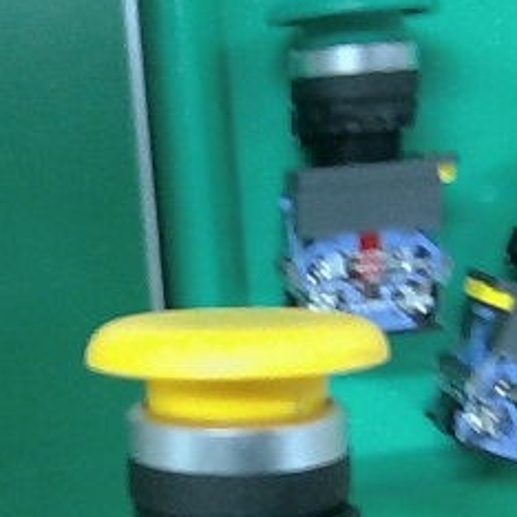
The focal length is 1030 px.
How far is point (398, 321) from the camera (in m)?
0.24
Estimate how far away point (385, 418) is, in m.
0.27
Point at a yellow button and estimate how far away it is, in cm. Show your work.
Location: (217, 367)
Edge pixels: (91, 366), (367, 366)
Apparent span = 367 − 91 = 276 px
True span ≈ 3.3 cm
Distance from the camera = focal length × true span ÷ apparent span = 1030 × 3.3 ÷ 276 = 12.3 cm
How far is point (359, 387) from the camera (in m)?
0.27
